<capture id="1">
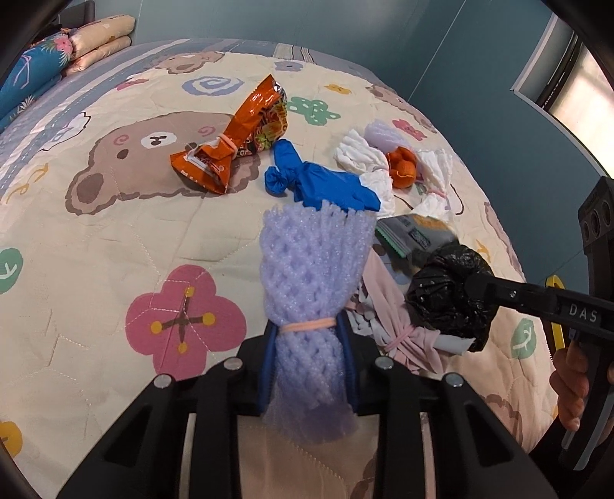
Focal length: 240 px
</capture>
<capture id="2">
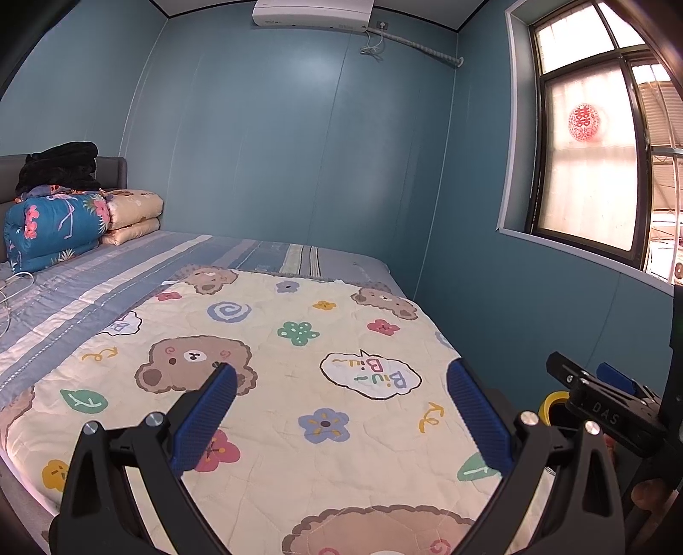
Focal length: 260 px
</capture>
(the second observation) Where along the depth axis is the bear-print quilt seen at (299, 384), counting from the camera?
17.4 inches

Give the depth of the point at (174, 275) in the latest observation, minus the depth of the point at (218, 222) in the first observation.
26.1 inches

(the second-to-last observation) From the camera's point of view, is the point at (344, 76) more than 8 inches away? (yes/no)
yes

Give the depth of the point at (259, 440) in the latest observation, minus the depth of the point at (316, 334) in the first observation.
8.2 inches

